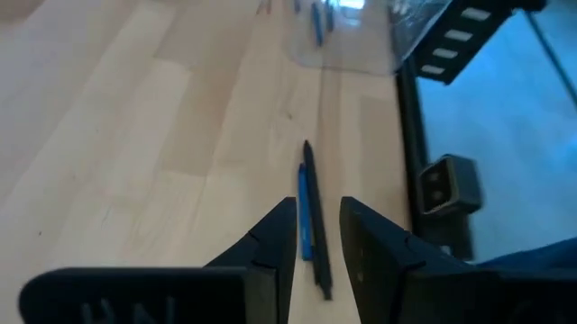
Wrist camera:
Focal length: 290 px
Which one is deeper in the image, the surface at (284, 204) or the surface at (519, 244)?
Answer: the surface at (519, 244)
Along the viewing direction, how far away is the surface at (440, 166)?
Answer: roughly 25.1cm
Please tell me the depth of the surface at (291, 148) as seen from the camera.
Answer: roughly 29.1cm
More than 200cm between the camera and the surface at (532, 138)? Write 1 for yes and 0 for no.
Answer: 0
